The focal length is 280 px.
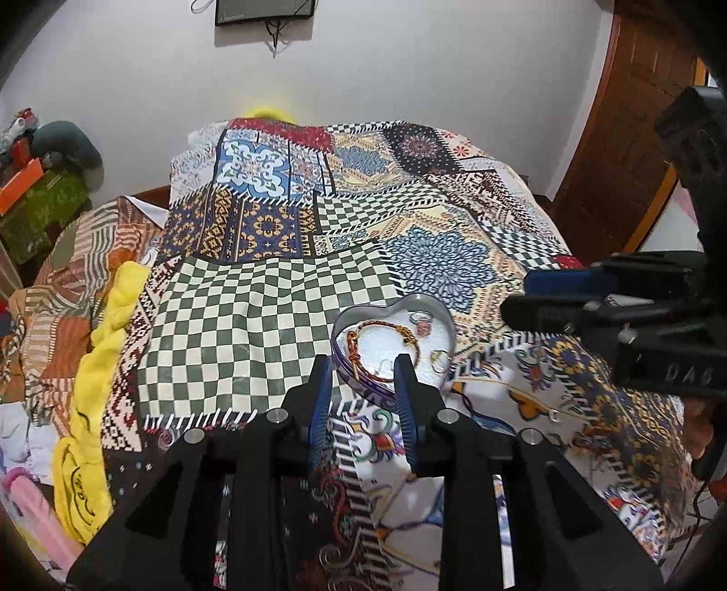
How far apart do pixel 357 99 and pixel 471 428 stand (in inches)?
54.17

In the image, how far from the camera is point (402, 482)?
0.520 ft

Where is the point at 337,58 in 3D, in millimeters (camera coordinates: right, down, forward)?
(-116, -1020, 892)

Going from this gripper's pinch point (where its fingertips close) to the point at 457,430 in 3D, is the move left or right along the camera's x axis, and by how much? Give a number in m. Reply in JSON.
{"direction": "right", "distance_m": 0.027}

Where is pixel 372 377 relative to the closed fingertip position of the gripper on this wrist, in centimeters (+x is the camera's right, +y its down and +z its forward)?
(0.6, 2.5, 6.0)

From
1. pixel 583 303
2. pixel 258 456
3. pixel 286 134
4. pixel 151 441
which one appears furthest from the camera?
pixel 286 134

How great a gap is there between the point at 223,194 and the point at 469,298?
34.0 centimetres

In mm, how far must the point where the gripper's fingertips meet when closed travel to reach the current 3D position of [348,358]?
70

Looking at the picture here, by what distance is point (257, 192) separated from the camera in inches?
15.17

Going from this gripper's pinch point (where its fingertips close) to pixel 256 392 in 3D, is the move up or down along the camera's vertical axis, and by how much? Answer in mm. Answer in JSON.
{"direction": "down", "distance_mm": 44}

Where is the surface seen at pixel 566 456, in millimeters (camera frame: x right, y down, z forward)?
(149, 120, 139)

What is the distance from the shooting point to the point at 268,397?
204 millimetres

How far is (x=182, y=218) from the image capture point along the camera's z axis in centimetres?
34.8

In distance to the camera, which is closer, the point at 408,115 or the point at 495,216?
the point at 495,216

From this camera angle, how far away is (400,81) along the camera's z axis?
1040mm

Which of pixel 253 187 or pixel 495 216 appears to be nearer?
pixel 253 187

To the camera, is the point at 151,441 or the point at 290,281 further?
the point at 290,281

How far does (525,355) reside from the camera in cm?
20.8

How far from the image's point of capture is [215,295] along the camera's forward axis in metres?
0.246

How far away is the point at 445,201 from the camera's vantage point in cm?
39.9

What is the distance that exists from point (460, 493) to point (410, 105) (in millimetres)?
1491

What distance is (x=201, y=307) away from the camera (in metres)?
0.232

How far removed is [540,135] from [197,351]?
211.7cm

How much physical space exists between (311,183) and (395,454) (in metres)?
0.417

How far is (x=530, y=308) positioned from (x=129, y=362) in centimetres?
32.2

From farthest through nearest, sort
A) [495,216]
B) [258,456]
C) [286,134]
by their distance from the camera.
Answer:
[286,134]
[495,216]
[258,456]

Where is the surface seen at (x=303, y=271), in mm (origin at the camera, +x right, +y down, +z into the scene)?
(-69, -25, 312)
